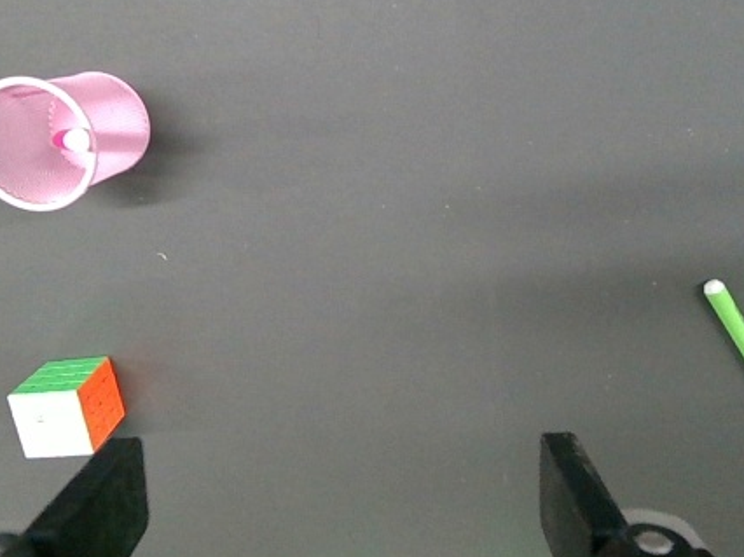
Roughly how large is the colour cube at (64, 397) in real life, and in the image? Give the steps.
Actual span ≈ 8.5 cm
Opposite edges: (55, 362), (80, 455)
Span in the image = sqrt((80 - 55)^2 + (455 - 362)^2) = 96 px
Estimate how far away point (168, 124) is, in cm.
53.1
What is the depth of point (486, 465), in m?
0.59
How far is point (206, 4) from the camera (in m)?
0.50
